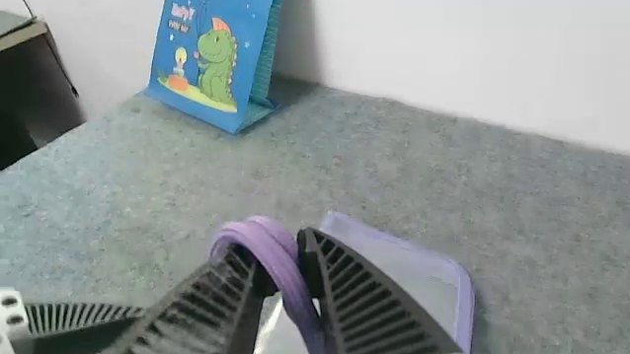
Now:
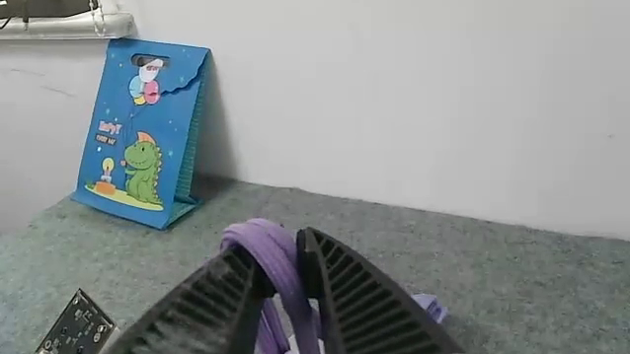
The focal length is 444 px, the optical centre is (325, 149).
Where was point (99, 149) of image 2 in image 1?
[171, 37]
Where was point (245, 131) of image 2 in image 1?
[335, 24]
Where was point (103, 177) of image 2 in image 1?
[175, 69]
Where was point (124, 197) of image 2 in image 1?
[197, 95]
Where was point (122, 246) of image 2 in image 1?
[193, 147]
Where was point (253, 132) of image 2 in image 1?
[344, 26]
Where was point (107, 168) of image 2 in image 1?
[179, 59]
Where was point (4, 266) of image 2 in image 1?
[74, 158]
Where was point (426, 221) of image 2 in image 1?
[564, 154]
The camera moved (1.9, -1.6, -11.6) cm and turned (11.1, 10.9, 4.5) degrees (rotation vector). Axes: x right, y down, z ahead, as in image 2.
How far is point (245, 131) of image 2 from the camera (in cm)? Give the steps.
Same point in image 1: (335, 24)
Lens distortion: small
Corrected for the turn = (335, 24) rotated by (-11.1, -10.9, -4.5) degrees = (244, 115)
Parallax in y = 115 − 131 = -16 px
Pixels from centre = 115 − 149 = -34 px
Depth = (focal length × move down − pixels from centre × move ahead) / parallax = (444 × (-1.6) − (-34) × (-11.6)) / (-16) = (-710.4 − 394.4) / (-16) = -1104.8 / (-16) = 69.0 cm
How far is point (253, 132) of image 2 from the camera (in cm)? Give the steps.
Same point in image 1: (344, 26)
Lens distortion: small
Corrected for the turn = (344, 26) rotated by (-11.1, -10.9, -4.5) degrees = (253, 116)
Parallax in y = 116 − 132 = -16 px
Pixels from centre = 116 − 149 = -33 px
Depth = (focal length × move down − pixels from centre × move ahead) / parallax = (444 × (-1.6) − (-33) × (-11.6)) / (-16) = (-710.4 − 382.8) / (-16) = -1093.2 / (-16) = 68.3 cm
